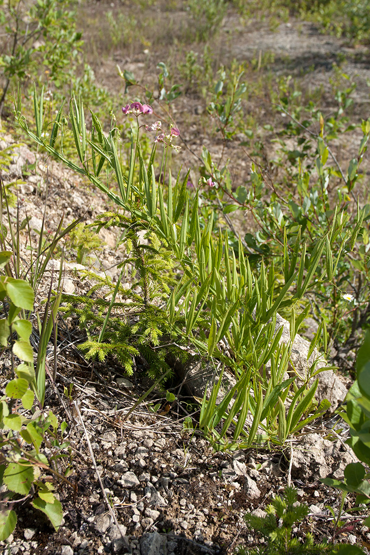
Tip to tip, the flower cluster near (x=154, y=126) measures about 13.6 cm.
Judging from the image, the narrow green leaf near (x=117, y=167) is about 12.2 cm long.
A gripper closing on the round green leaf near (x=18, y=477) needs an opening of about 5.3 cm.
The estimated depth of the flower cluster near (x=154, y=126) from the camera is 104.9 cm.
